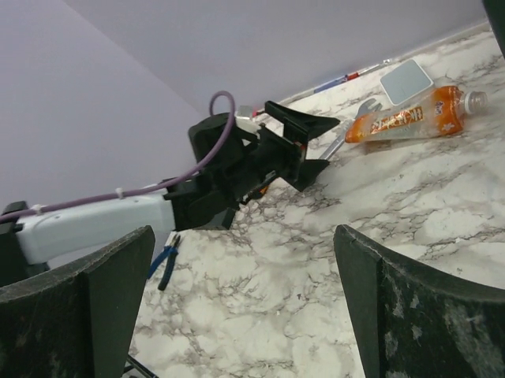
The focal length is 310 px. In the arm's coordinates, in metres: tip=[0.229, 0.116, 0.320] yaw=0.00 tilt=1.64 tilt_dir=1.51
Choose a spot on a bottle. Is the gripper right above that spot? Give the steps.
Bottle: at (437, 113)
Where the gripper would land: (447, 372)
Error right in the image ≈ 0.130 m (measured in the arm's xy plane; from this camera angle, the point appears left of the landing spot)
Error up in the image ≈ 0.303 m
Image right, in the arm's axes = (cos(yaw), sin(yaw)) = (cos(0.00), sin(0.00)) = (1.000, 0.000)
Image up, in the arm's axes = (-sin(yaw), cos(yaw)) = (0.000, 1.000)
Move = error right × image right + error up × image up = 0.130 × (1.000, 0.000) + 0.303 × (0.000, 1.000) = (0.130, 0.303) m
Target = tip + move = (0.229, 0.116) + (0.130, 0.303) = (0.359, 0.419) m
Length of the move = √(0.130² + 0.303²) = 0.330 m
Lined up (within 0.02 m)? 0.330 ≥ 0.02, so no
